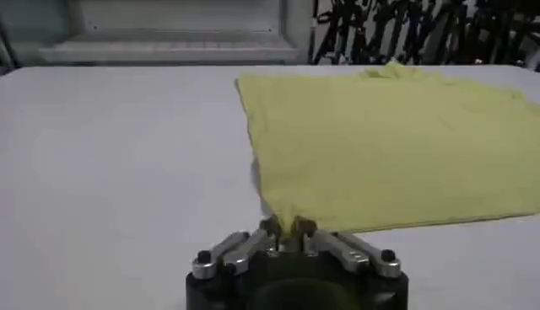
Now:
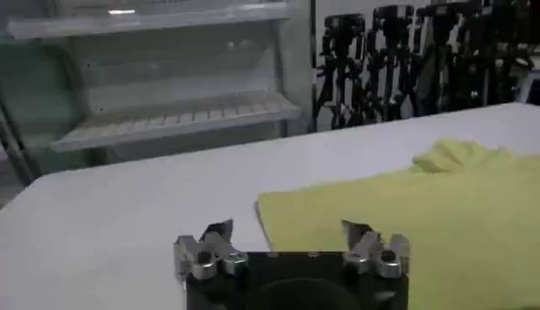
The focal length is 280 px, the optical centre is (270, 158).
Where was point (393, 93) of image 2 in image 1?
[397, 53]
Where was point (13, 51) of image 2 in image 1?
out of view
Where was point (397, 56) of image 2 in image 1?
[408, 11]
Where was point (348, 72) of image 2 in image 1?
[353, 19]
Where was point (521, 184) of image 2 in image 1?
[478, 122]
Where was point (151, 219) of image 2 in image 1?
[125, 109]
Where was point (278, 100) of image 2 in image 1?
[277, 41]
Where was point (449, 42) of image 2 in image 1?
[465, 3]
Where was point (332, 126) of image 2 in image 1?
hidden
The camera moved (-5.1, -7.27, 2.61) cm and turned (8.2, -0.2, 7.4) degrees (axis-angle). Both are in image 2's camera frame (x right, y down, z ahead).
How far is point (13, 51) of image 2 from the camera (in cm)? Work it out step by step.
Same point in image 1: out of view, so can't triangulate
Depth ≈ 91.0 cm
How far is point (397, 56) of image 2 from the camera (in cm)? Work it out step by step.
Same point in image 1: (408, 11)
Lens distortion: small
Corrected for the turn = (408, 11) rotated by (-8.2, 0.2, -7.4) degrees = (384, 43)
Disparity in x = 384 - 397 = -13 px
Pixels from centre = 384 - 270 = 114 px
Depth = (focal length × move right - pixels from centre × move ahead) / disparity = (280 × (-5.1) - 114 × 2.61) / (-13) = (-1428 - 297.54) / (-13) = -1725.54 / (-13) = 132.7 cm
